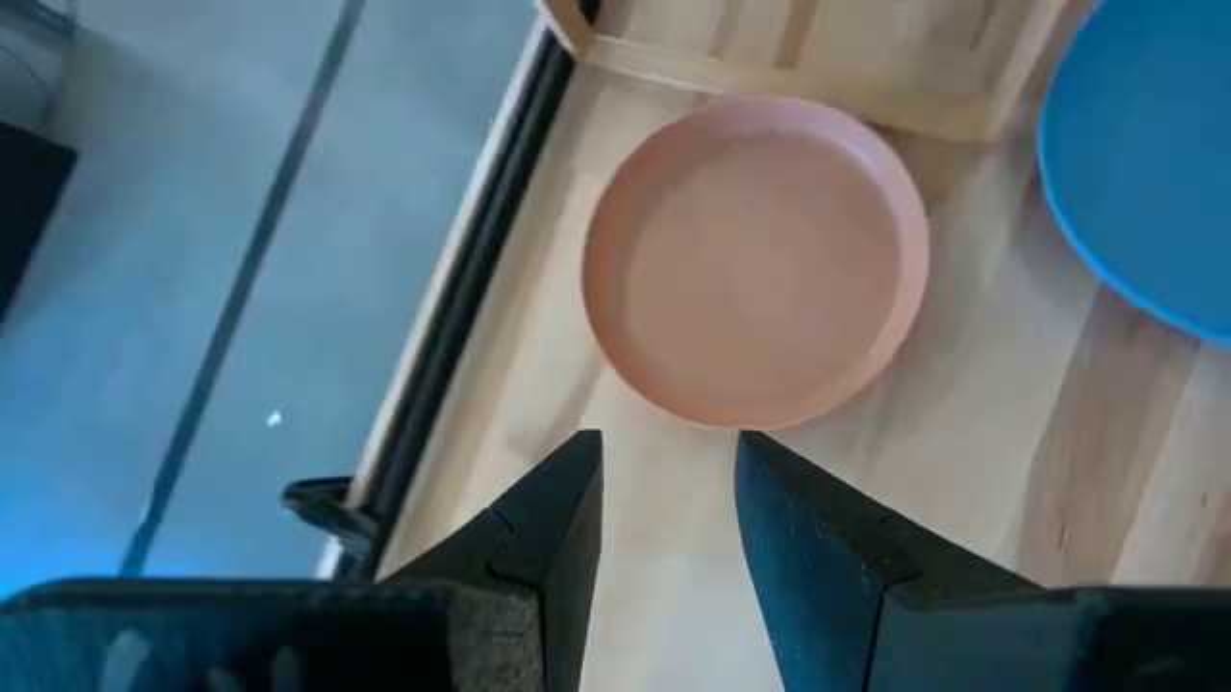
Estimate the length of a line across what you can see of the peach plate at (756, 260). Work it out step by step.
Actual span ≈ 18.7 cm
Edges: (583, 263), (929, 263)
Span in pixels = 929 − 583 = 346 px
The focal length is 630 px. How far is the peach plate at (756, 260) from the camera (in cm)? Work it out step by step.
Distance = focal length × actual span ÷ span in pixels = 630 × 18.7 ÷ 346 = 34.0 cm
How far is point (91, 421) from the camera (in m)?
1.86
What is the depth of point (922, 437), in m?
0.31
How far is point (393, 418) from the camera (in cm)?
40.2
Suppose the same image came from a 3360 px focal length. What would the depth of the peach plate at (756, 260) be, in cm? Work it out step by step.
Distance = focal length × actual span ÷ span in pixels = 3360 × 18.7 ÷ 346 = 181.6 cm
